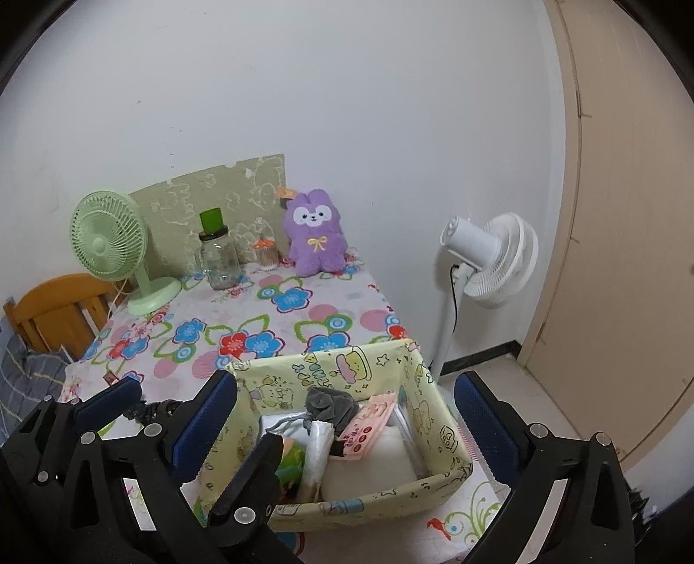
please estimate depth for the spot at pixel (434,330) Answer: 1008mm.
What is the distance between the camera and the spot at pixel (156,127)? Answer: 458mm.
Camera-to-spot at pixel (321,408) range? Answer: 244mm.
